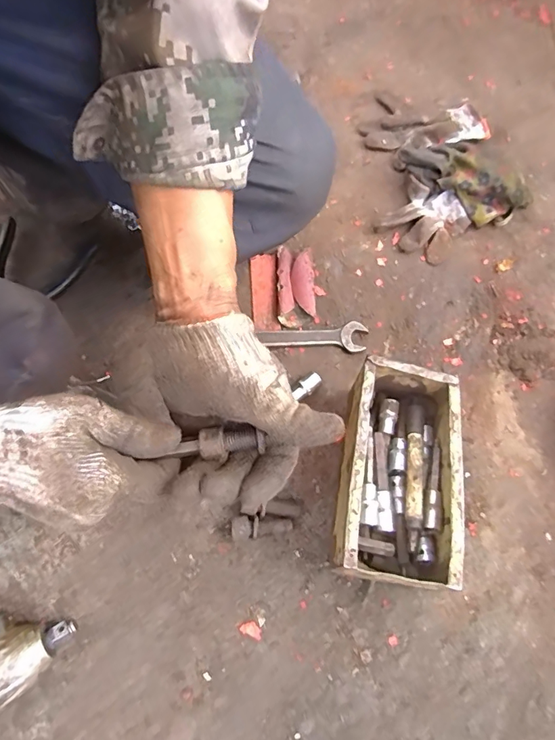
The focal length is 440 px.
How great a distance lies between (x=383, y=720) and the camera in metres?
0.393

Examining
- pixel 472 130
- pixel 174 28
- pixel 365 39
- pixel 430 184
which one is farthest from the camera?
pixel 365 39

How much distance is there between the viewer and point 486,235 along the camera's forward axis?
624 mm

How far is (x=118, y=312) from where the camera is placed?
54.2 cm

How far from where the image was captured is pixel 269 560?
44.2 cm

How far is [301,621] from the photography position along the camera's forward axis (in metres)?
0.420

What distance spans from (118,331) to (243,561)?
0.998ft

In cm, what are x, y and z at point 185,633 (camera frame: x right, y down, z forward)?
(-8.7, 24.9, 41.2)

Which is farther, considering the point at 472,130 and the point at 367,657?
the point at 472,130

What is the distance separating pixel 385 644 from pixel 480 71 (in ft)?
2.900

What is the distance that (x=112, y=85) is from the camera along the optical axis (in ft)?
0.900

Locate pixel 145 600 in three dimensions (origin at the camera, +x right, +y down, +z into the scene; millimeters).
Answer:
(-127, 224, 422)

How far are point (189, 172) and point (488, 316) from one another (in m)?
0.443

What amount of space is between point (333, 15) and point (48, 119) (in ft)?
2.215

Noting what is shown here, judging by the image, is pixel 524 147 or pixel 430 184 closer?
pixel 430 184

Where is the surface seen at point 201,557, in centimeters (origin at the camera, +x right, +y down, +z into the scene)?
(-7.7, 18.9, 44.1)

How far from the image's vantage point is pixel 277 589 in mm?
431

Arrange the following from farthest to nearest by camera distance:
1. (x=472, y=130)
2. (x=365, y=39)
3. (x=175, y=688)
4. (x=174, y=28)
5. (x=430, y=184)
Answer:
(x=365, y=39)
(x=472, y=130)
(x=430, y=184)
(x=175, y=688)
(x=174, y=28)

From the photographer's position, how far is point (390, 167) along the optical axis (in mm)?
660

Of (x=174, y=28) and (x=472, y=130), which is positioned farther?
(x=472, y=130)

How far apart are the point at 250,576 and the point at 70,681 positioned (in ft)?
0.593

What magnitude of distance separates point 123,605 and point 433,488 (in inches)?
12.76

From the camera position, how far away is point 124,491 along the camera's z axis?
0.296 meters
